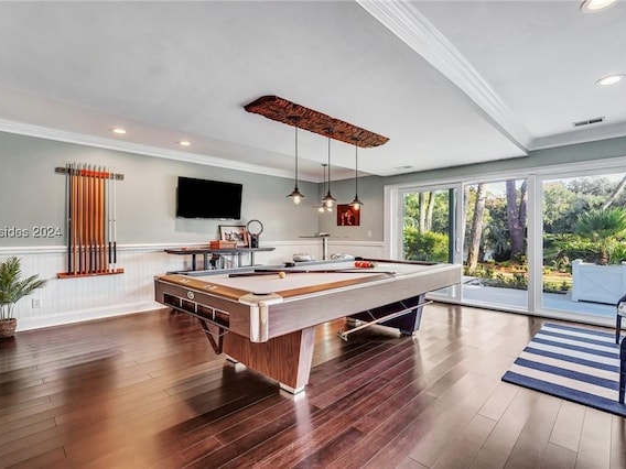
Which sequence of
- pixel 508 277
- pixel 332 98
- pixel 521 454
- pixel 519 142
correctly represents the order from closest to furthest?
pixel 521 454
pixel 332 98
pixel 519 142
pixel 508 277

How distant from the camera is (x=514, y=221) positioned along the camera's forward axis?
480cm

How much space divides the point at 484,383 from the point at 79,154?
5.37m

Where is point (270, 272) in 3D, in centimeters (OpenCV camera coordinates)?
(-40, 36, 311)

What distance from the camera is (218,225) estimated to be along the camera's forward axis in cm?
582

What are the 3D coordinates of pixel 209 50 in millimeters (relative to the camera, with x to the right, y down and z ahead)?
(-652, -1177, 2092)

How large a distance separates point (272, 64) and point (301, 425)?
239 cm

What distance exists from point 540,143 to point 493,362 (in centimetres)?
320

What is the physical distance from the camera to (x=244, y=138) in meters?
3.92

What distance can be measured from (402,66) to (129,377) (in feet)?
10.6

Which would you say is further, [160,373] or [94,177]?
[94,177]

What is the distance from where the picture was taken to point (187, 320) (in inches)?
177

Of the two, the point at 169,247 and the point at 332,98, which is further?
the point at 169,247

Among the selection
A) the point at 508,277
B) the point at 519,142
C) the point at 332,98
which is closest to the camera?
the point at 332,98

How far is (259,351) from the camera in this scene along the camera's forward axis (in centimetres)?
266

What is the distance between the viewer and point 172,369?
2903 millimetres

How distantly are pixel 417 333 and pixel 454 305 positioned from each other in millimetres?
1841

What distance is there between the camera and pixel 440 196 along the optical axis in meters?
5.64

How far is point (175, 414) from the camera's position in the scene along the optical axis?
2.19m

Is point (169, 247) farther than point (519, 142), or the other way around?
point (169, 247)

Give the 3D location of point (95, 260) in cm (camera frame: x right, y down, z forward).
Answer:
(-292, 35, 450)

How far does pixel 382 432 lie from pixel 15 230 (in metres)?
4.65

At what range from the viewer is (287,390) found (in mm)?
2442
